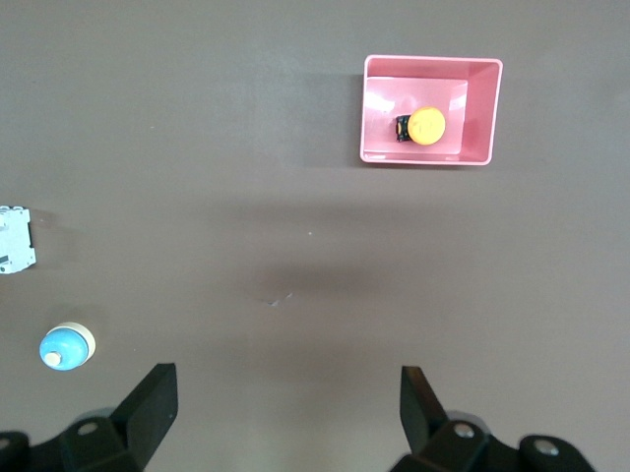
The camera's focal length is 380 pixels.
**Question:** What width must the gripper clear to close on the yellow button seen at 427,123, in metres?
**Answer:** Approximately 0.04 m.

**Question:** Distance from camera: which is greater, the pink bin seen at 401,84 or the yellow button seen at 427,123?
**Answer:** The pink bin.

